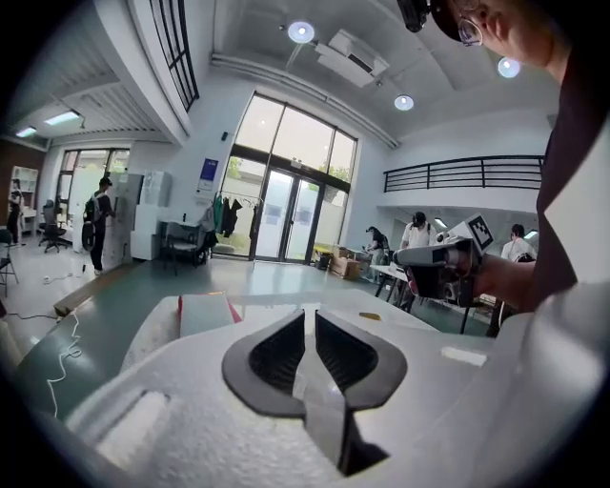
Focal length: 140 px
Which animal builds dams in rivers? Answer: The beaver
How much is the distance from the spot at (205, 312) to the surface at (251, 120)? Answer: 4.19 m
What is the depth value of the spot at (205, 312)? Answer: 0.35 m
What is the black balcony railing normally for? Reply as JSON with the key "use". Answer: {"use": "keeping people from falling off the edge"}
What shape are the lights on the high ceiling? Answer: Round, like discs
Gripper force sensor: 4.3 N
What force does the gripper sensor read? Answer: The gripper force sensor reads 4.3 N.
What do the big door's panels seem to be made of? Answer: They seem to be made of glass.
